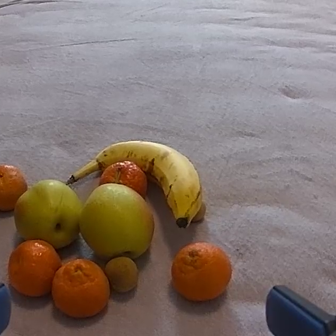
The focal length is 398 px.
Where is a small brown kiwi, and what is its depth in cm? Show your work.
Location: (121, 273)
Edges: (115, 257), (129, 290)
Span in the image = √((129 − 115)² + (290 − 257)²) = 36 px
True span ≈ 2.8 cm
Distance = focal length × true span / span in the image = 398 × 2.8 / 36 = 31.0 cm
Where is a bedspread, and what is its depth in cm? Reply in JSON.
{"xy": [304, 92], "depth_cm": 55.9}
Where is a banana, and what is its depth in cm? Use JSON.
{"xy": [172, 171], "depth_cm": 36.3}
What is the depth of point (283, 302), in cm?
11.8
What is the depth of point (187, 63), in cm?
63.3
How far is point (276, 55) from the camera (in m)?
0.667
